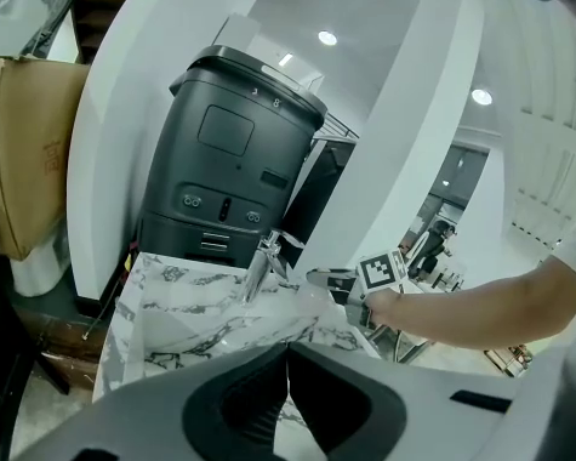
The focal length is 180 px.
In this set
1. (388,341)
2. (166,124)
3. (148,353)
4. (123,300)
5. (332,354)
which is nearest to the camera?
(332,354)

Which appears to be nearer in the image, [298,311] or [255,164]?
[298,311]

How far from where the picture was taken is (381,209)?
51.3 centimetres

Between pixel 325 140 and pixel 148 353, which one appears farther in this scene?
pixel 325 140

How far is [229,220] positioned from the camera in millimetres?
665

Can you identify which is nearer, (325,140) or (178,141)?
(178,141)

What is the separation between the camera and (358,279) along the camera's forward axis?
1.038 feet

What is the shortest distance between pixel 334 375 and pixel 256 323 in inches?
12.87

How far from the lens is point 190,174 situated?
21.60 inches

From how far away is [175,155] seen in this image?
0.512 meters

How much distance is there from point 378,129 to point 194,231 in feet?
2.443

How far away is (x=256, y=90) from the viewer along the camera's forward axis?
1.729ft

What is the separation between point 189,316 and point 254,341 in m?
0.175

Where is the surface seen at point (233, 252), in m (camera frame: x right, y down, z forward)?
(-0.223, 0.089, 0.724)

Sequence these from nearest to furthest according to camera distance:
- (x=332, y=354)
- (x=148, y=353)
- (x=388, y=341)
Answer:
(x=332, y=354), (x=148, y=353), (x=388, y=341)

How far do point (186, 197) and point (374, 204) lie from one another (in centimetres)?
60.1

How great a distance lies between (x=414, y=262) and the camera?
2080mm

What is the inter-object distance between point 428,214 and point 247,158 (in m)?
6.476

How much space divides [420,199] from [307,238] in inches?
21.66

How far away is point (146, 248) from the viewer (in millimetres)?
587

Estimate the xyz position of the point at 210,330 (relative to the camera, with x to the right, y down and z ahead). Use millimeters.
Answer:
(-153, 193, 308)

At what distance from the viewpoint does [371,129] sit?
0.612 metres

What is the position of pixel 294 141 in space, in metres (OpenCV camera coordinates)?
(0.023, -0.334, 0.665)
